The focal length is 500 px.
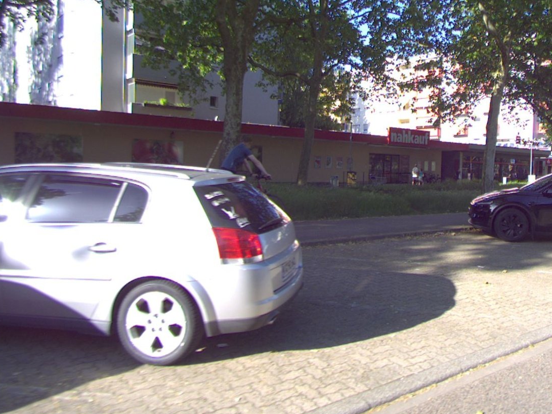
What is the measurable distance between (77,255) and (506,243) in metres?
8.18

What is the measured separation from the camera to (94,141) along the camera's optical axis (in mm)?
28552

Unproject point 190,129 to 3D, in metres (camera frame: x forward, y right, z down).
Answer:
(31.41, -5.04, -4.56)

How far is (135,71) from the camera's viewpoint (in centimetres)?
3043

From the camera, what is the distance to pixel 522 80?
87.2 feet

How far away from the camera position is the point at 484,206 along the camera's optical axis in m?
10.6

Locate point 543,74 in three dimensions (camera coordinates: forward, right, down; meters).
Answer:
(25.04, 14.46, -6.90)

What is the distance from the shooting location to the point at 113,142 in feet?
95.4

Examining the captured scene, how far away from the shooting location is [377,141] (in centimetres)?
3812

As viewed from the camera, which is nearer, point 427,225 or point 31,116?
point 427,225

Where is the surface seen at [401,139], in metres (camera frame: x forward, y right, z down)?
(38.59, 9.99, -5.08)

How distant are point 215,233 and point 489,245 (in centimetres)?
714

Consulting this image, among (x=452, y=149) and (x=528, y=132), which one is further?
(x=528, y=132)

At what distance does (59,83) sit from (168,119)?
15.6m

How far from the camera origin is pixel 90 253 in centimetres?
412

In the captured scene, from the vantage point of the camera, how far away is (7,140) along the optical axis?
26.4 metres

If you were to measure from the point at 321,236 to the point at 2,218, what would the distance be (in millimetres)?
5874

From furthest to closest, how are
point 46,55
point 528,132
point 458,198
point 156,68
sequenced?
1. point 528,132
2. point 46,55
3. point 156,68
4. point 458,198

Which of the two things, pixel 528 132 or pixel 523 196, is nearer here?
pixel 523 196

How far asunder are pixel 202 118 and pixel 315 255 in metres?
22.7

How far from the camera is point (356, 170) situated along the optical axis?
39.0 m

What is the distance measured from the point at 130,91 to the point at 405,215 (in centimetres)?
2323

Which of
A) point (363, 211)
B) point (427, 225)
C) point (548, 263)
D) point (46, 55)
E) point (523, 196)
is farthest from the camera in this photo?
point (46, 55)
